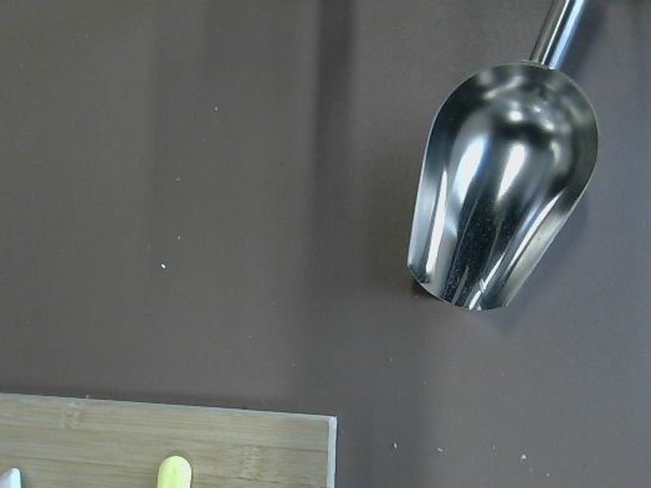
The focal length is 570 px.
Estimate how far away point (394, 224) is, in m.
0.385
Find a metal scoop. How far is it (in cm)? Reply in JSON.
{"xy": [509, 160], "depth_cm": 34.8}
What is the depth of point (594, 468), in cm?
35.4
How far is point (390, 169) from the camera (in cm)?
38.7
